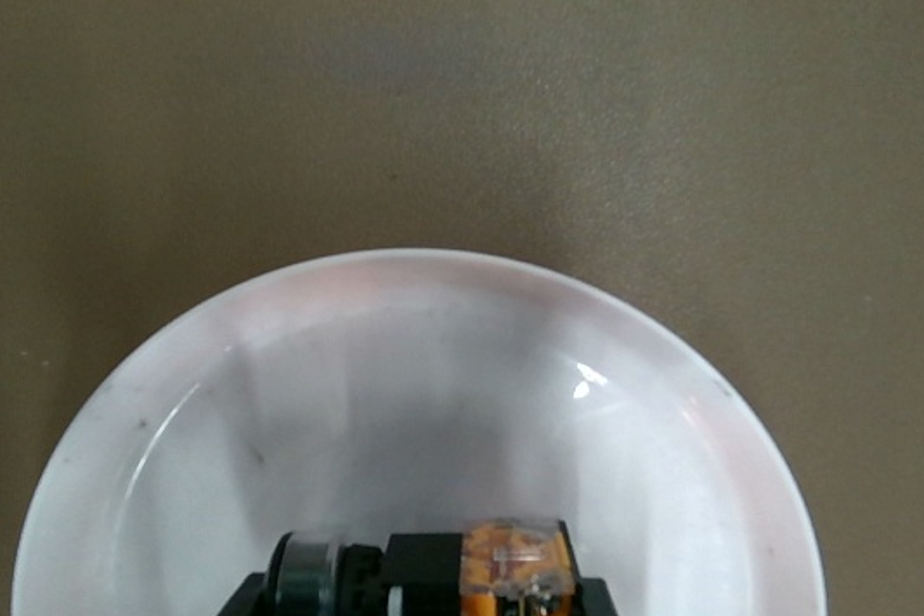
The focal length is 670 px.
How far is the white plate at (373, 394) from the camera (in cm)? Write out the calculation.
Physical size ≈ 16.5 cm
Edges: (45, 472), (790, 477)
Apparent size = √((790 − 45)² + (477 − 472)²) = 745 px
Depth = focal length × physical size ÷ apparent size = 670 × 16.5 ÷ 745 = 14.8 cm
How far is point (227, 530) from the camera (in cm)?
16.3
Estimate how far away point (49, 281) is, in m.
0.159
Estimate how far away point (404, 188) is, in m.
0.156
